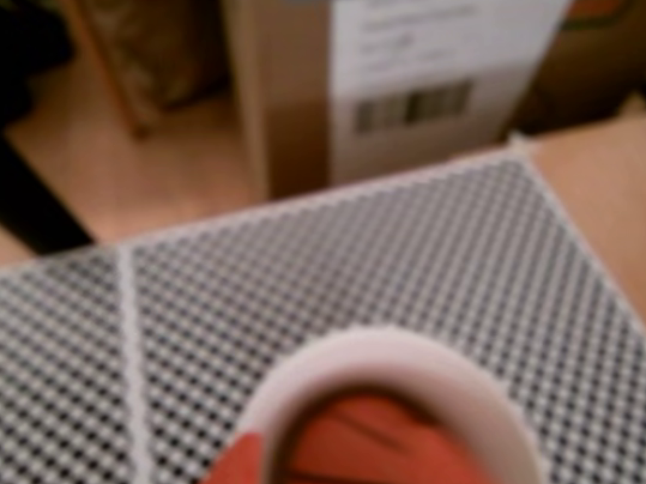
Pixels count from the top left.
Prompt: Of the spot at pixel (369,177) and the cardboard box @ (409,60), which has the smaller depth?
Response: cardboard box @ (409,60)

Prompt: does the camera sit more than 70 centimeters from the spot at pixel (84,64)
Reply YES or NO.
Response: YES

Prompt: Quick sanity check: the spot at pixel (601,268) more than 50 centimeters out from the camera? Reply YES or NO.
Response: NO

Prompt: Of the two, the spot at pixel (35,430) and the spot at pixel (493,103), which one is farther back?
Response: spot at pixel (493,103)

